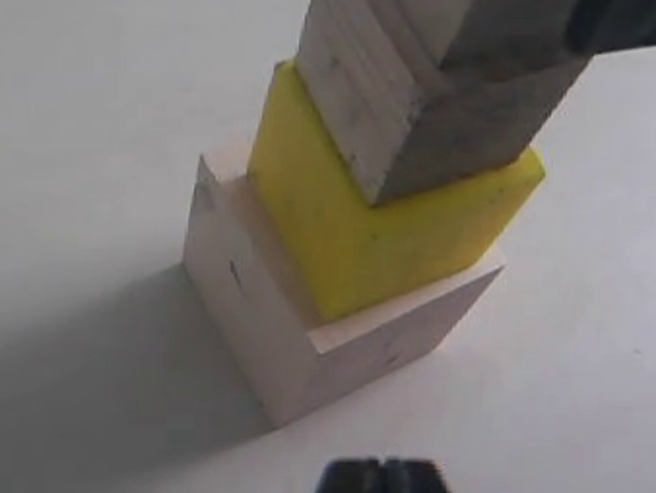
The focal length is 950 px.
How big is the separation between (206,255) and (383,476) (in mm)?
258

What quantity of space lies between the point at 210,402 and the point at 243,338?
0.029 meters

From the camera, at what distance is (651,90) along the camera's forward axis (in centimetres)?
49.6

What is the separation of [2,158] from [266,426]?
15.5 cm

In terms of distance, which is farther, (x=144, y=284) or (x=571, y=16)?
(x=144, y=284)

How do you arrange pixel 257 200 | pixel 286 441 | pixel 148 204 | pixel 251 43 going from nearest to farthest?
pixel 257 200 < pixel 286 441 < pixel 148 204 < pixel 251 43

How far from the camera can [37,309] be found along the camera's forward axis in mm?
371

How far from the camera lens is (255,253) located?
313mm

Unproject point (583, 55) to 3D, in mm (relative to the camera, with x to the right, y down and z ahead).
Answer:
(61, -45, 226)

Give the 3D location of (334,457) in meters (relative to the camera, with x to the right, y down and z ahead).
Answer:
(0.003, 0.081, 0.364)

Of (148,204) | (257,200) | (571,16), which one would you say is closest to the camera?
(571,16)

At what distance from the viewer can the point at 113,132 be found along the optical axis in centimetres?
41.9

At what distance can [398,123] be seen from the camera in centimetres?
22.6

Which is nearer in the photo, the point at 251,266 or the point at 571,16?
the point at 571,16

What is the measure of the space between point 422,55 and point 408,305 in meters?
0.110

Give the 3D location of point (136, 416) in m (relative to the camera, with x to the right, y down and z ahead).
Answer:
(-0.071, 0.063, 0.357)

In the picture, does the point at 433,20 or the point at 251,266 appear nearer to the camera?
the point at 433,20

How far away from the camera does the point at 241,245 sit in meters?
0.321

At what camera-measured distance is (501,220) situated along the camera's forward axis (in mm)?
290

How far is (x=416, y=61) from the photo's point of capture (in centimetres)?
21.9

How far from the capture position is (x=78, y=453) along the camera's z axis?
347 mm

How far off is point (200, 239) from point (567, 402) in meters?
0.166

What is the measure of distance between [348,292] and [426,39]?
89 mm
